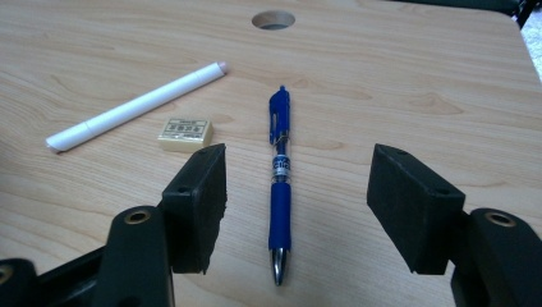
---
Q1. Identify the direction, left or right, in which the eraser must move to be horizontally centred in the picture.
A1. right

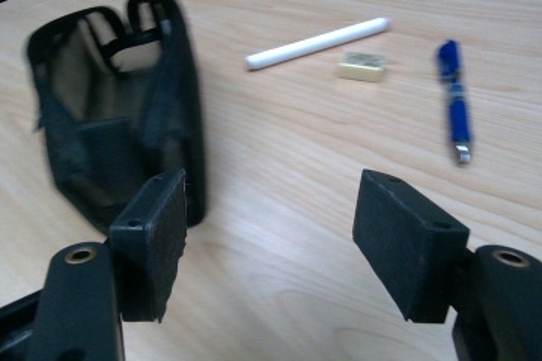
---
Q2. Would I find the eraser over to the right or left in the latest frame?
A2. right

